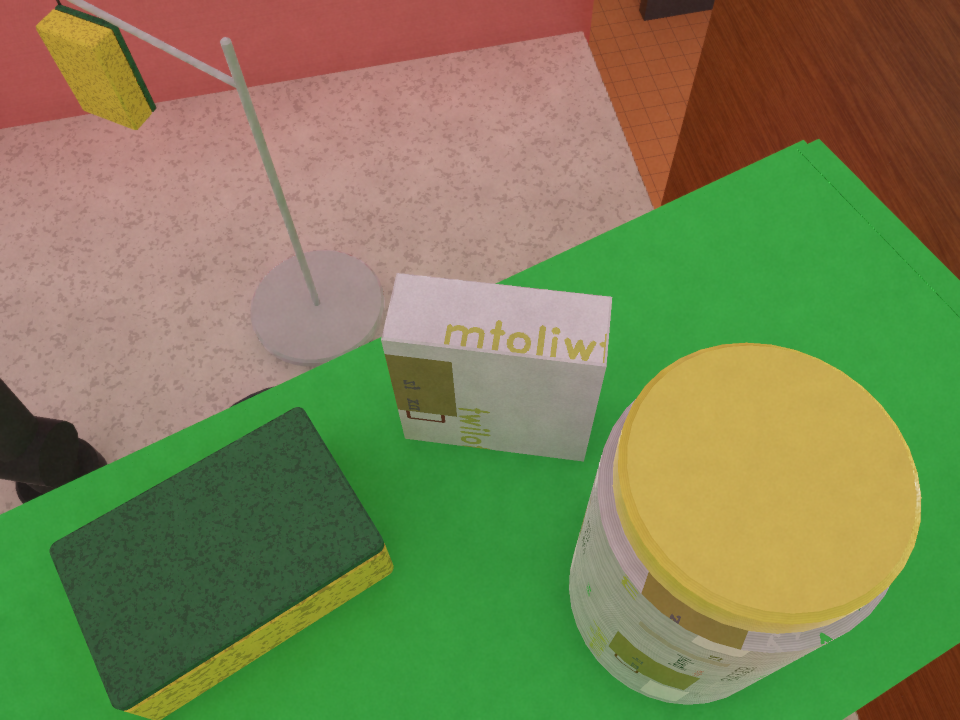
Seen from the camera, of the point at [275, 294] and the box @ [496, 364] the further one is the point at [275, 294].
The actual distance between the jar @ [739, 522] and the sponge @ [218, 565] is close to 18.0 centimetres.
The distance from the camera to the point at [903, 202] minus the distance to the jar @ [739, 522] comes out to 67.5 centimetres.
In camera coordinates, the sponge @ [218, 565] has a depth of 29.3 centimetres.
